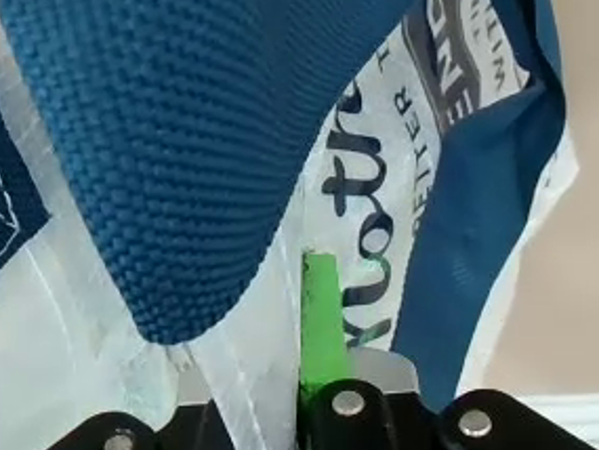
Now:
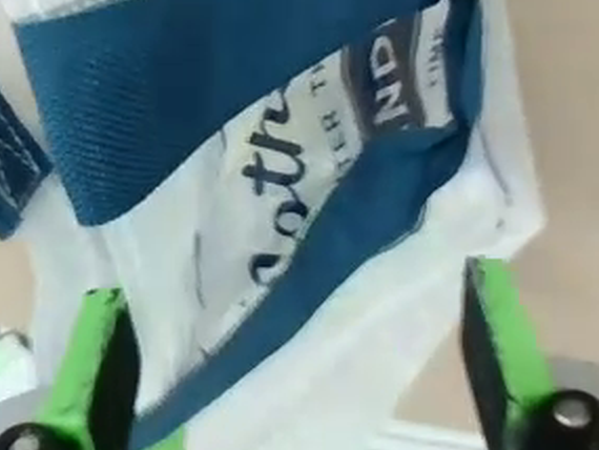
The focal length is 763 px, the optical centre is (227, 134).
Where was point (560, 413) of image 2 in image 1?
on the gripper
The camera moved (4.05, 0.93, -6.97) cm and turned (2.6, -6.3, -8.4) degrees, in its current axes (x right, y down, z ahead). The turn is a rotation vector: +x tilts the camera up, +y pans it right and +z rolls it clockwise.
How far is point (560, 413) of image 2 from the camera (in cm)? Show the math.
Same point in image 1: it moves with the camera, so can't triangulate
Estimated depth: about 9.8 cm
